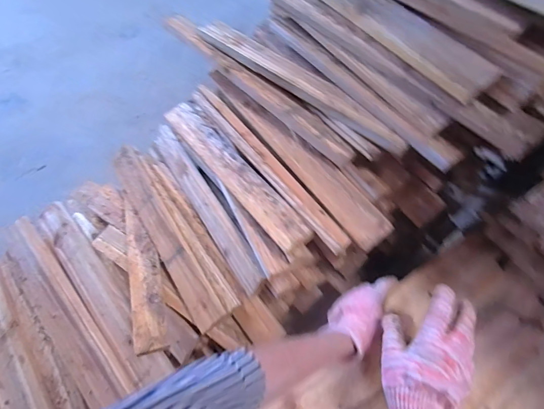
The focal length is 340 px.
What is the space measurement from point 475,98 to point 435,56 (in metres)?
0.094

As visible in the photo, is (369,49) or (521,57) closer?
(521,57)

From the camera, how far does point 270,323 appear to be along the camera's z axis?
0.662 m

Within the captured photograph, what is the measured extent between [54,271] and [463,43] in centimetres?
94.6

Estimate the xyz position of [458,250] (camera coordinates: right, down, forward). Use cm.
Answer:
(33.5, 8.3, 60.5)

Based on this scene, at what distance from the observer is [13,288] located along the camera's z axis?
798 millimetres

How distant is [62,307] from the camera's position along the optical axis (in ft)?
2.445

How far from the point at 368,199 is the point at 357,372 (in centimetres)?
27.0

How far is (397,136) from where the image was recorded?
575 mm

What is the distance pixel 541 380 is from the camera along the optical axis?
0.489m

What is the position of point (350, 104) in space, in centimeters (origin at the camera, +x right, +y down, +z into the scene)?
(14.2, -18.1, 61.5)

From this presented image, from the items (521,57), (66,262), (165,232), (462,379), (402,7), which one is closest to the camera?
(462,379)

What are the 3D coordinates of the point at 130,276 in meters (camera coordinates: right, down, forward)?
(-0.299, 0.152, 0.715)

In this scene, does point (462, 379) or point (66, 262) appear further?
point (66, 262)

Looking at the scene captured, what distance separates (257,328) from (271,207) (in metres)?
0.245

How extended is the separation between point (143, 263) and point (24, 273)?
12.56 inches

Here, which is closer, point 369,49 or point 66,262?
point 369,49

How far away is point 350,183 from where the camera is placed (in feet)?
1.946

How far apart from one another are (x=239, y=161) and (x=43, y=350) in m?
0.607

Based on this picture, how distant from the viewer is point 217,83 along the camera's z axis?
732mm

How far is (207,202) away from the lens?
0.737m

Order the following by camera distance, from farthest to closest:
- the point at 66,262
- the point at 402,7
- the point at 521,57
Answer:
the point at 66,262 → the point at 402,7 → the point at 521,57

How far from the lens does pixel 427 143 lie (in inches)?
21.79
